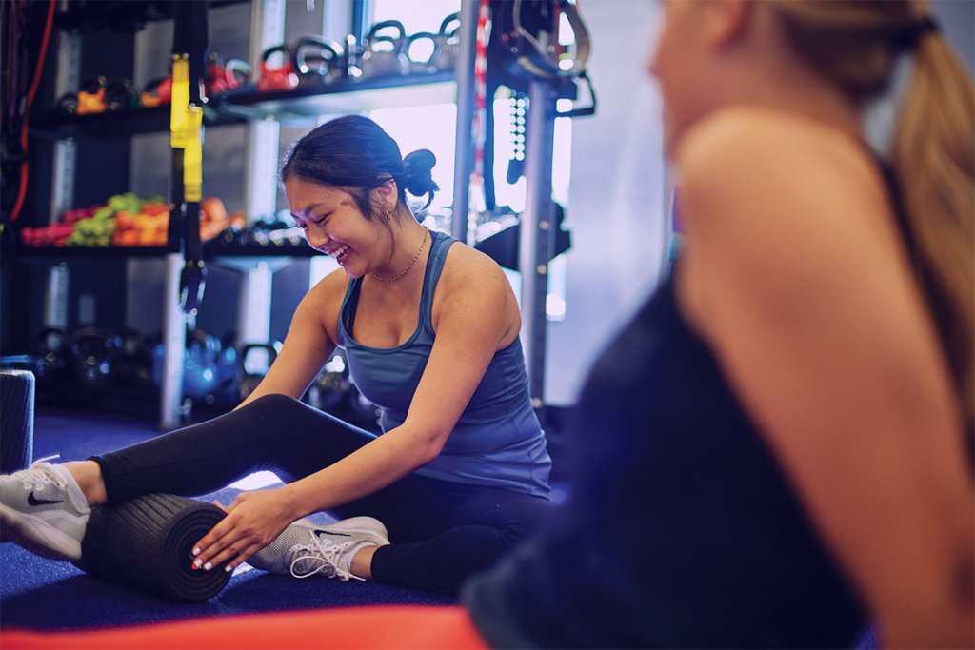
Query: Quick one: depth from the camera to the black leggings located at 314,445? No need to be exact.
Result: Estimated at 248 centimeters.
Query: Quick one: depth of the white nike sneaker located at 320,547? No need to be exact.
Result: Estimated at 252 centimeters.
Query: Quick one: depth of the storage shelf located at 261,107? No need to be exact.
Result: Estimated at 423 centimeters.
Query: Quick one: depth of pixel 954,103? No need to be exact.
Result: Estimated at 156 centimeters.
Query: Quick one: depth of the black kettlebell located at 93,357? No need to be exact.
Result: Estimated at 454 centimeters.
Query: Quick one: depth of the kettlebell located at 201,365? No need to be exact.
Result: Estimated at 434 centimeters.
